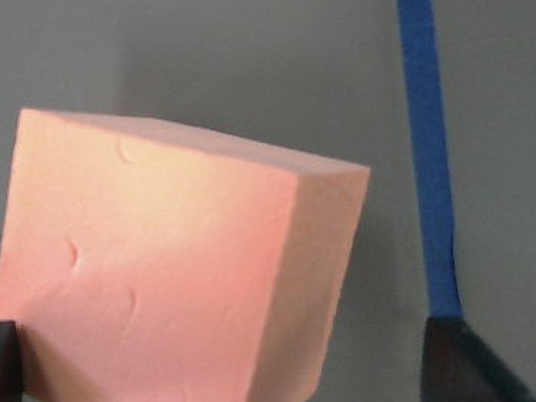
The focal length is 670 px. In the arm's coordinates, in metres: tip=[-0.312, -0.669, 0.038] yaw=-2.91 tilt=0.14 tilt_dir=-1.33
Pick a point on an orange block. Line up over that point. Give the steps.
Orange block: at (176, 312)
Going straight down, the gripper lands at: (221, 337)
Error right in the picture ~ -0.010 m
Error up in the picture ~ 0.015 m
Picture right, in the arm's axes = (cos(yaw), sin(yaw)) = (cos(-2.91), sin(-2.91)) = (-0.973, -0.230)
Picture up, in the arm's axes = (-sin(yaw), cos(yaw)) = (0.230, -0.973)
Move = error right * picture right + error up * picture up = -0.010 * (-0.973, -0.230) + 0.015 * (0.230, -0.973) = (0.013, -0.012) m
New position = tip + move = (-0.312, -0.669) + (0.013, -0.012) = (-0.299, -0.681) m
Length of the move = sqrt(0.013**2 + (-0.012)**2) = 0.018 m
Lined up before moving (within 0.02 m)? 0.018 < 0.02, so yes
